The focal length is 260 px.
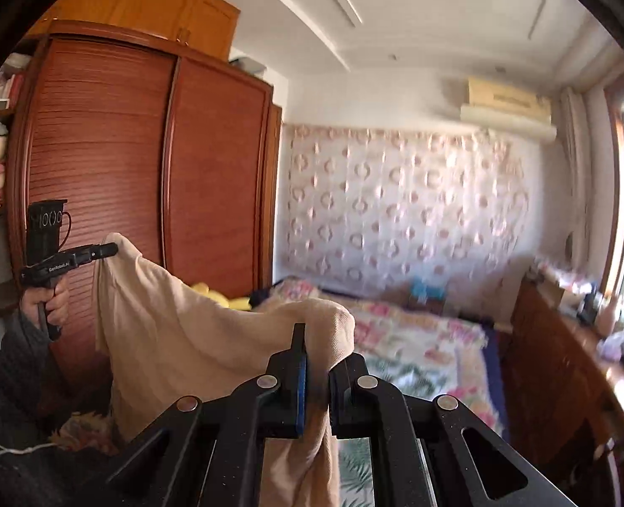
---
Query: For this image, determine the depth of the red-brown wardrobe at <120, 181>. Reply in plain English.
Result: Its depth is about 0.85 metres.
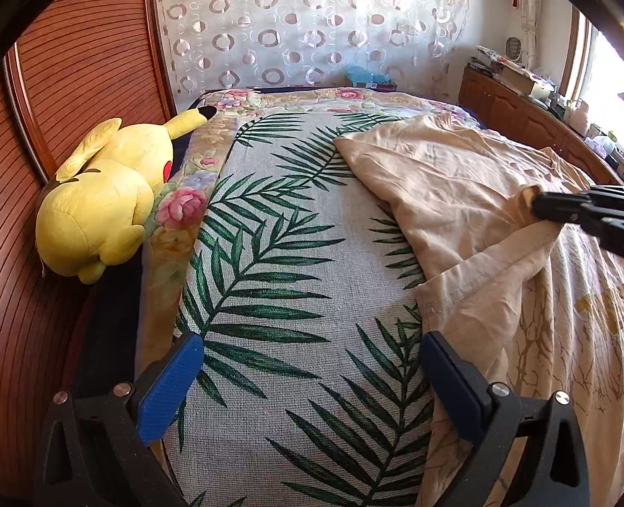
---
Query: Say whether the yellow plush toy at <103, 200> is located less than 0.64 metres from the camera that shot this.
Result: Yes
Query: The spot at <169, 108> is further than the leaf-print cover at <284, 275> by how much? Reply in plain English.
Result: That's about 0.74 metres.
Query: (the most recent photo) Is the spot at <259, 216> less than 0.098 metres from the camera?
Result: No
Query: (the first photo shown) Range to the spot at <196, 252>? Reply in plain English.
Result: About 1.29 metres from the camera.
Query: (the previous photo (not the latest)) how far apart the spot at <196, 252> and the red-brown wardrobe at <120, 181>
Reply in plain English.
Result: Roughly 0.57 metres.
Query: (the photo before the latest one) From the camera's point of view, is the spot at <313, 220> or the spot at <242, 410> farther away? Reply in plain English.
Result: The spot at <313, 220>, by depth.
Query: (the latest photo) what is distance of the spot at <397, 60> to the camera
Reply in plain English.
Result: I'd estimate 1.48 metres.
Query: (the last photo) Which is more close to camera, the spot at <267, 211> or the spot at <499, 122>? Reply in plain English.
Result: Going with the spot at <267, 211>.
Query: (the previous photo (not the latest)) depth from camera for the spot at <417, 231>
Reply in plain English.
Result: The spot at <417, 231> sits about 2.12 metres away.
